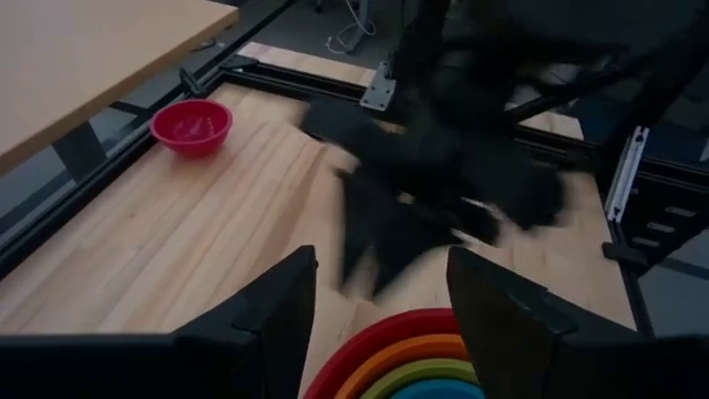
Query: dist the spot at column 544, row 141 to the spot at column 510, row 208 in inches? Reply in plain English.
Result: The Euclidean distance from the spot at column 544, row 141 to the spot at column 510, row 208 measures 21.9 inches.
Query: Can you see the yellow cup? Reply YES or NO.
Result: NO.
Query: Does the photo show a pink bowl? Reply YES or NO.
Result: YES.
